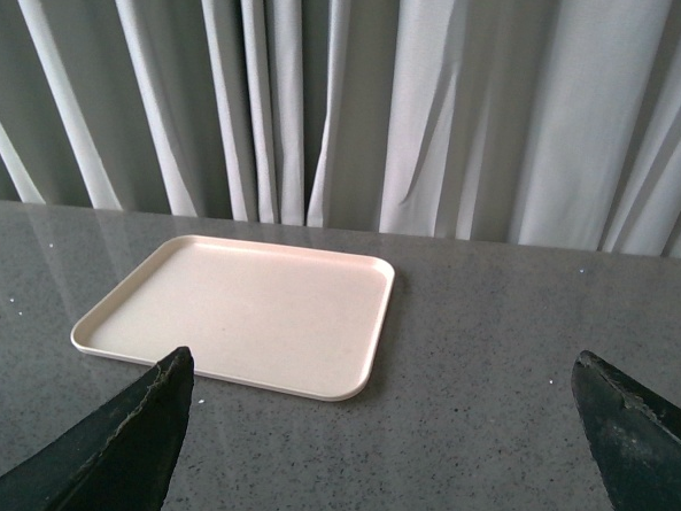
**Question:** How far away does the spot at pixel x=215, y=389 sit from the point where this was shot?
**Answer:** Roughly 41.2 cm.

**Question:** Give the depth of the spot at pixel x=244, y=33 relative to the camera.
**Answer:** Roughly 54.9 cm.

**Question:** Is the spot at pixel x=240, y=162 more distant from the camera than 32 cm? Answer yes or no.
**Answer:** Yes.

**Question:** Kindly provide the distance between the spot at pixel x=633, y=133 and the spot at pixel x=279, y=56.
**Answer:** Roughly 41.3 cm.

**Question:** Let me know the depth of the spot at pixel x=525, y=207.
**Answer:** Roughly 60.2 cm.

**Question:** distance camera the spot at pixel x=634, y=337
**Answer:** Roughly 46.5 cm.

